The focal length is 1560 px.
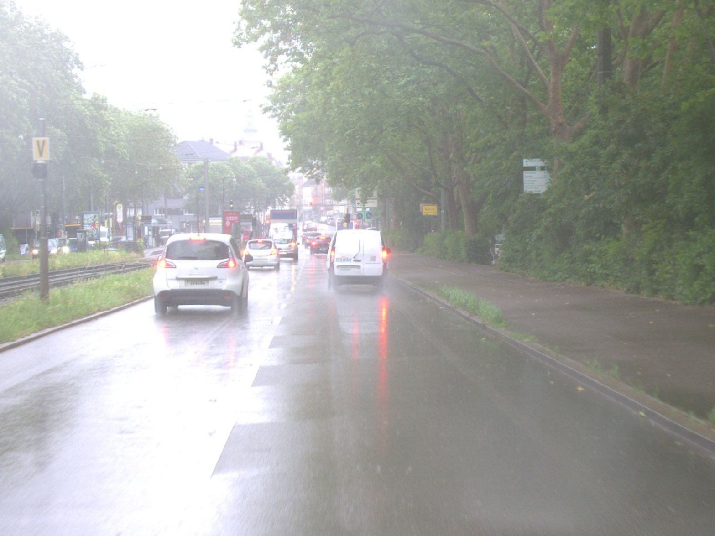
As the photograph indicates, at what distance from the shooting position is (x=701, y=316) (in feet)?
83.5

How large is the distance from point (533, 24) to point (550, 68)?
170 centimetres

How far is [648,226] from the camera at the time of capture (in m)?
38.1

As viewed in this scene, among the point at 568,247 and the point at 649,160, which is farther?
the point at 568,247

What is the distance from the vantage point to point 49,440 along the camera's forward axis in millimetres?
28240

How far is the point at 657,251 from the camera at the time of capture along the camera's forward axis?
33269 millimetres

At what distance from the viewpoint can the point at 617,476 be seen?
401 inches

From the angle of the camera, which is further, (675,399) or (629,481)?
(675,399)

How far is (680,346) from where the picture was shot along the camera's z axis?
19.8 m

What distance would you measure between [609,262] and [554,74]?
12.4 meters

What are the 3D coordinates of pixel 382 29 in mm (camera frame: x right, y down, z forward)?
(847, -8165, 53872)

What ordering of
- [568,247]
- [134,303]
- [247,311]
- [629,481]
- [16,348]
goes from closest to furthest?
1. [629,481]
2. [16,348]
3. [247,311]
4. [134,303]
5. [568,247]

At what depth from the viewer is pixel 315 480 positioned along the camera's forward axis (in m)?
10.0

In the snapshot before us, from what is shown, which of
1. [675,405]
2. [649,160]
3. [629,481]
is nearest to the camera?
[629,481]

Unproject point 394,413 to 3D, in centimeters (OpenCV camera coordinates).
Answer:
(33, 128, 1385)

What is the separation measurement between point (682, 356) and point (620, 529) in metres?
10.2

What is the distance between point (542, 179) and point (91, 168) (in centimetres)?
2698

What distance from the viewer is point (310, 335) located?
24.2 meters

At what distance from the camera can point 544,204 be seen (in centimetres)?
4752

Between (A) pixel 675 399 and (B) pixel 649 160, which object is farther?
(B) pixel 649 160

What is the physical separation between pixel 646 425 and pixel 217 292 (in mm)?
18613

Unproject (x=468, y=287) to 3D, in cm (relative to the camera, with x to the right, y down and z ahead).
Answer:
(247, 42, 3465)

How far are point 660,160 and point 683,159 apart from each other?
3356 millimetres
